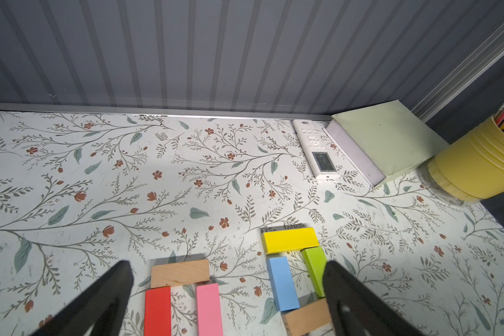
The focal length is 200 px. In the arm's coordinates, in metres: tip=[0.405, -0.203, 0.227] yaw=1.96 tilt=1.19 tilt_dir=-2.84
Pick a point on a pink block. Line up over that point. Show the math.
Pink block: pixel (209, 321)
Going straight down, the gripper lands at: (193, 314)
Error right in the picture: about 0.019 m
Error up in the picture: about -0.008 m
Picture right, in the arm's axes = (cos(yaw), sin(yaw)) = (cos(1.96), sin(1.96)) = (-0.379, 0.925)
Picture up, in the arm's axes = (-sin(yaw), cos(yaw)) = (-0.925, -0.379)
Move = error right * picture right + error up * picture up = 0.019 * (-0.379, 0.925) + (-0.008) * (-0.925, -0.379) = (0.000, 0.021) m
Goal = tip + move = (0.405, -0.203) + (0.000, 0.021) = (0.405, -0.182) m
Distance to move = sqrt(0.000^2 + 0.021^2) = 0.021 m
Lined up already (within 0.02 m)? 0.021 >= 0.02, so no
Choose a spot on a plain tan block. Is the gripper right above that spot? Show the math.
Plain tan block: pixel (177, 274)
Going straight down, the gripper lands at: (193, 314)
Error right in the picture: about -0.026 m
Error up in the picture: about 0.038 m
Picture right, in the arm's axes = (cos(yaw), sin(yaw)) = (cos(1.96), sin(1.96)) = (-0.379, 0.925)
Picture up, in the arm's axes = (-sin(yaw), cos(yaw)) = (-0.925, -0.379)
Move = error right * picture right + error up * picture up = -0.026 * (-0.379, 0.925) + 0.038 * (-0.925, -0.379) = (-0.025, -0.038) m
Goal = tip + move = (0.405, -0.203) + (-0.025, -0.038) = (0.380, -0.241) m
Distance to move = sqrt((-0.025)^2 + (-0.038)^2) = 0.045 m
Lined up (within 0.02 m)? 0.045 >= 0.02, so no
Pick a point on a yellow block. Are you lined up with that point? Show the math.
Yellow block: pixel (295, 239)
Going straight down, the gripper lands at: (193, 314)
Error right in the picture: about 0.151 m
Error up in the picture: about 0.089 m
Picture right, in the arm's axes = (cos(yaw), sin(yaw)) = (cos(1.96), sin(1.96)) = (-0.379, 0.925)
Picture up, in the arm's axes = (-sin(yaw), cos(yaw)) = (-0.925, -0.379)
Move = error right * picture right + error up * picture up = 0.151 * (-0.379, 0.925) + 0.089 * (-0.925, -0.379) = (-0.140, 0.106) m
Goal = tip + move = (0.405, -0.203) + (-0.140, 0.106) = (0.265, -0.097) m
Distance to move = sqrt((-0.140)^2 + 0.106^2) = 0.176 m
Lined up (within 0.02 m)? 0.176 >= 0.02, so no
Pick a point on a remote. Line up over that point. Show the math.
Remote: pixel (309, 129)
Going straight down, the gripper lands at: (193, 314)
Error right in the picture: about 0.239 m
Error up in the picture: about 0.332 m
Picture right, in the arm's axes = (cos(yaw), sin(yaw)) = (cos(1.96), sin(1.96)) = (-0.379, 0.925)
Picture up, in the arm's axes = (-sin(yaw), cos(yaw)) = (-0.925, -0.379)
Move = error right * picture right + error up * picture up = 0.239 * (-0.379, 0.925) + 0.332 * (-0.925, -0.379) = (-0.398, 0.095) m
Goal = tip + move = (0.405, -0.203) + (-0.398, 0.095) = (0.007, -0.108) m
Distance to move = sqrt((-0.398)^2 + 0.095^2) = 0.409 m
Lined up already (within 0.02 m)? 0.409 >= 0.02, so no
